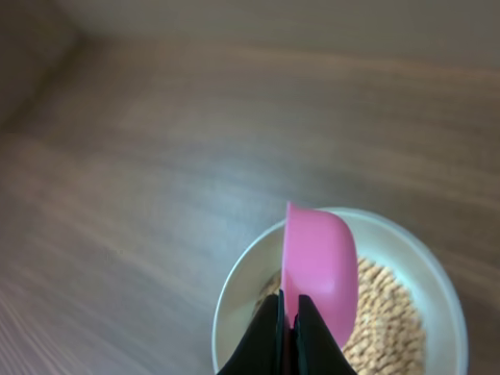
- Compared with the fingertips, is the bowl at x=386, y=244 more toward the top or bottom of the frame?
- top
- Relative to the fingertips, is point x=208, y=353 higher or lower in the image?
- lower
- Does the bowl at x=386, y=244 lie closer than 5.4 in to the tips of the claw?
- no
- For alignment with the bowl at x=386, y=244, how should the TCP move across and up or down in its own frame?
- right: 2.9 in, down: 2.9 in
